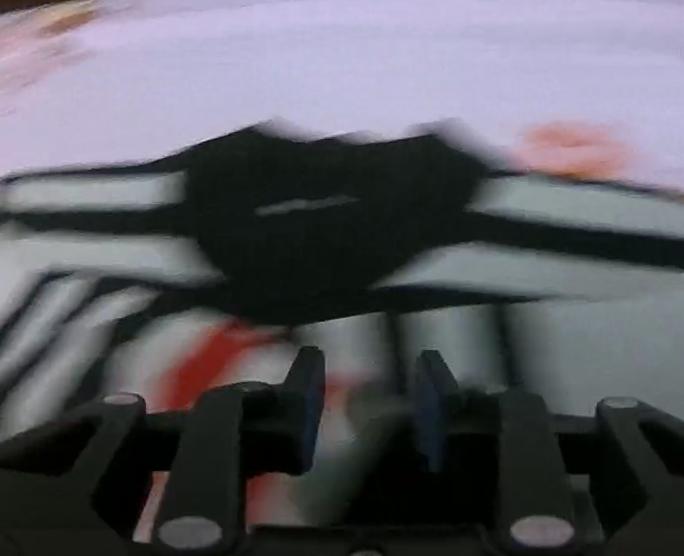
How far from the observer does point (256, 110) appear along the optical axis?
32.5 cm

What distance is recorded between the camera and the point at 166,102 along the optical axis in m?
0.350

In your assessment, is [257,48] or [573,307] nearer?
[573,307]

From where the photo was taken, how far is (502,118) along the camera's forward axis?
289 millimetres

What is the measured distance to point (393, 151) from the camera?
0.908 ft

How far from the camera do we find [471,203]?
0.250 meters

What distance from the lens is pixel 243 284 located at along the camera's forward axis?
0.800 ft

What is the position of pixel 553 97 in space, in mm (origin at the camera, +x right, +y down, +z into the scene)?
(112, -95, 293)

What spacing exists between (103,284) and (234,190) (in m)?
0.077

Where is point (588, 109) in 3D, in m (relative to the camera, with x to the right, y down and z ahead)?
(0.128, -0.086, 0.284)

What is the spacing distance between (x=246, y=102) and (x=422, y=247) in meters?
0.155

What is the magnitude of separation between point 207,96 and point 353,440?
24.6 cm

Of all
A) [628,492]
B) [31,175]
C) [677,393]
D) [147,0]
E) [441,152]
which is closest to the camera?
[628,492]

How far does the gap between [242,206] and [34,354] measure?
0.116 meters

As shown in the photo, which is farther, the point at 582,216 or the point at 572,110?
the point at 572,110

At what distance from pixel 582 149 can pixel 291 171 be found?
142 mm

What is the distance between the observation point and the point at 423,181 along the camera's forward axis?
0.261 meters

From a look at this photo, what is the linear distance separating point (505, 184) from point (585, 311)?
76 millimetres

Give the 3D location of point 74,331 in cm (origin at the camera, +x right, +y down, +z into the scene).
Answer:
(-11.2, 2.4, 23.3)

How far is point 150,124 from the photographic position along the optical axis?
337 millimetres

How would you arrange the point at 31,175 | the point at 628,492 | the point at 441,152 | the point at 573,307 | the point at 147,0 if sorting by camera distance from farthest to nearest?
the point at 147,0 → the point at 31,175 → the point at 441,152 → the point at 573,307 → the point at 628,492

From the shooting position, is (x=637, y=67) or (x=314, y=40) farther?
(x=314, y=40)

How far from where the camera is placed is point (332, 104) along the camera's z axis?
0.316 meters
